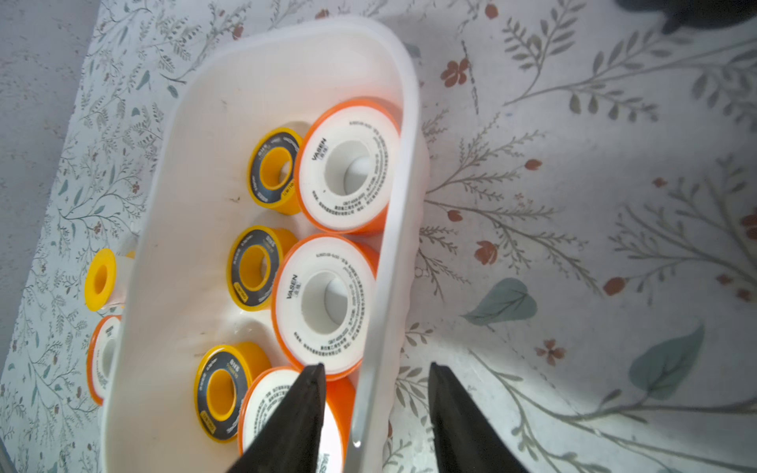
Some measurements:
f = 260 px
left or right from the jaws to the yellow spool @ [274, 155]: left
the white storage box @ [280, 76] relative to gripper: left 6 cm, then up 9 cm, then forward 12 cm
TCP advance needed to reach the yellow spool @ [274, 155]: 13 cm
